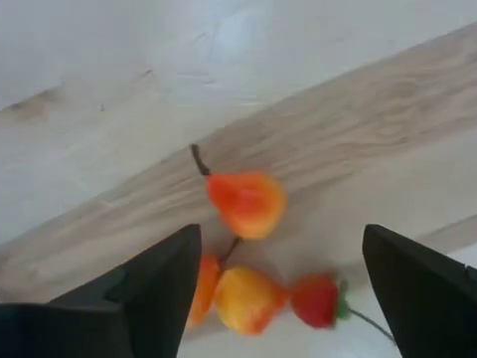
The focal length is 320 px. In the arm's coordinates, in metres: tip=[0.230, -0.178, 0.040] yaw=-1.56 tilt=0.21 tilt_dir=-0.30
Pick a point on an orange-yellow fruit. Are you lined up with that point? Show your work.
Orange-yellow fruit: pixel (241, 298)
Spot straight below the gripper: (276, 215)
Error right in the picture ≈ -0.016 m
Error up in the picture ≈ -0.038 m
Picture right, in the arm's axes = (cos(yaw), sin(yaw)) = (cos(-1.56), sin(-1.56)) = (0.011, -1.000)
Picture up, in the arm's axes = (-sin(yaw), cos(yaw)) = (1.000, 0.011)
Move = error right × picture right + error up × picture up = -0.016 × (0.011, -1.000) + (-0.038) × (1.000, 0.011) = (-0.038, 0.016) m
Target = tip + move = (0.230, -0.178) + (-0.038, 0.016) = (0.192, -0.162) m
Distance to move = √((-0.038)² + 0.016²) = 0.041 m
Lined up (within 0.02 m)? 0.041 ≥ 0.02, so no
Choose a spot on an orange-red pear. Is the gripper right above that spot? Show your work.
Orange-red pear: pixel (246, 202)
Spot straight below the gripper: (276, 215)
Error right in the picture ≈ -0.014 m
Error up in the picture ≈ 0.006 m
Picture right, in the arm's axes = (cos(yaw), sin(yaw)) = (cos(-1.56), sin(-1.56)) = (0.011, -1.000)
Picture up, in the arm's axes = (-sin(yaw), cos(yaw)) = (1.000, 0.011)
Move = error right × picture right + error up × picture up = -0.014 × (0.011, -1.000) + 0.006 × (1.000, 0.011) = (0.006, 0.014) m
Target = tip + move = (0.230, -0.178) + (0.006, 0.014) = (0.236, -0.164) m
Distance to move = √(0.006² + 0.014²) = 0.015 m
Lined up (within 0.02 m)? 0.015 < 0.02, so yes
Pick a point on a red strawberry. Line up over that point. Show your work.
Red strawberry: pixel (316, 300)
Spot straight below the gripper: (276, 215)
Error right in the picture ≈ 0.019 m
Error up in the picture ≈ -0.042 m
Picture right, in the arm's axes = (cos(yaw), sin(yaw)) = (cos(-1.56), sin(-1.56)) = (0.011, -1.000)
Picture up, in the arm's axes = (-sin(yaw), cos(yaw)) = (1.000, 0.011)
Move = error right × picture right + error up × picture up = 0.019 × (0.011, -1.000) + (-0.042) × (1.000, 0.011) = (-0.042, -0.019) m
Target = tip + move = (0.230, -0.178) + (-0.042, -0.019) = (0.188, -0.197) m
Distance to move = √((-0.042)² + (-0.019)²) = 0.046 m
Already lined up (within 0.02 m)? 0.046 ≥ 0.02, so no
